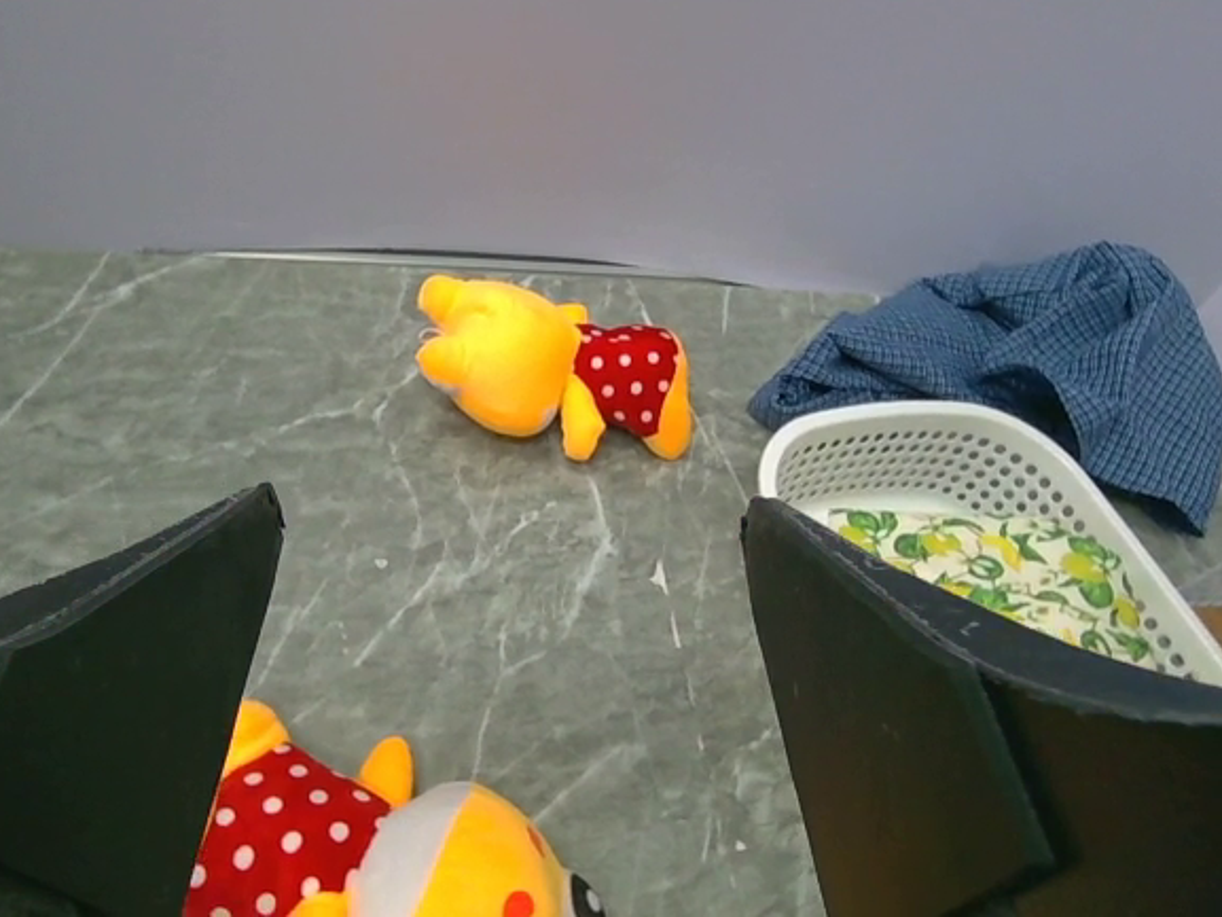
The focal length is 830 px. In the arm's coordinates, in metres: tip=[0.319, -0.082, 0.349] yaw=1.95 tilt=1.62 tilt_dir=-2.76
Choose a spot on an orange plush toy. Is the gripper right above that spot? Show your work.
Orange plush toy: pixel (519, 361)
Where the gripper would land: (413, 869)
Gap right in the picture ≈ 0.035 m
Gap up in the picture ≈ 0.297 m
Picture right, in the arm's axes = (cos(yaw), sin(yaw)) = (cos(1.95), sin(1.95)) = (-0.370, 0.929)
Picture up, in the arm's axes = (-sin(yaw), cos(yaw)) = (-0.929, -0.370)
Move = gap right × picture right + gap up × picture up = 0.035 × (-0.370, 0.929) + 0.297 × (-0.929, -0.370) = (-0.289, -0.077) m
New position = tip + move = (0.319, -0.082) + (-0.289, -0.077) = (0.030, -0.159) m
Length of the move = √((-0.289)² + (-0.077)²) = 0.299 m
Lined up (within 0.02 m)? 0.299 ≥ 0.02, so no
